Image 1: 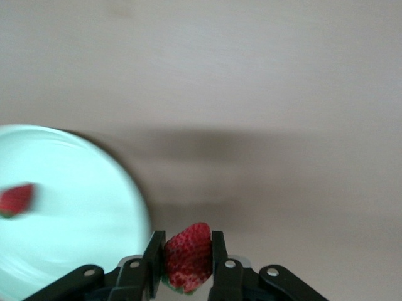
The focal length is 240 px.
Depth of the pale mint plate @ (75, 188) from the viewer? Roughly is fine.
10 inches
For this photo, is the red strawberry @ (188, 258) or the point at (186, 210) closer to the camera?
the red strawberry @ (188, 258)
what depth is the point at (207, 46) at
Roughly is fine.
9 inches
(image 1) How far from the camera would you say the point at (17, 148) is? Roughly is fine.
9 inches
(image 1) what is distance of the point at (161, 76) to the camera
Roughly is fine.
9 inches
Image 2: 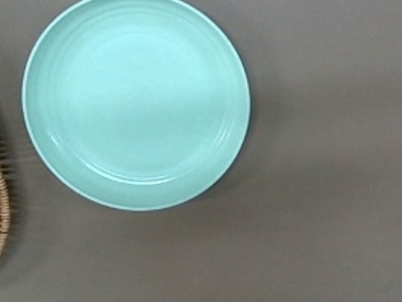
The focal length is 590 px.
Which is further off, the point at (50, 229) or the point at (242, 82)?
the point at (50, 229)
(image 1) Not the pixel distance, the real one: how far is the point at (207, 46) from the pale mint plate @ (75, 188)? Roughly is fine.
8 inches
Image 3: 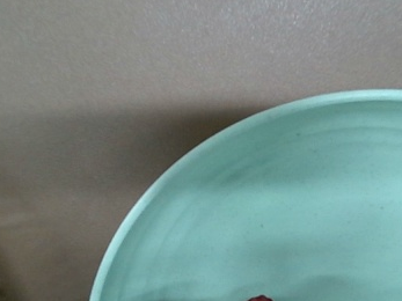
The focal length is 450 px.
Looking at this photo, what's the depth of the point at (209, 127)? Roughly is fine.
6 inches
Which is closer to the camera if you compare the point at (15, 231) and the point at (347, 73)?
the point at (347, 73)
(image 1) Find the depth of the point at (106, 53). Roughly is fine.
9 inches
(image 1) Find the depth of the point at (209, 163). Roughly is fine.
10 inches
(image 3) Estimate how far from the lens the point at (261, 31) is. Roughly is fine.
6 inches
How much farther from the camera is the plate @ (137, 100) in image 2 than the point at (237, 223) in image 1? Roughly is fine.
11 inches
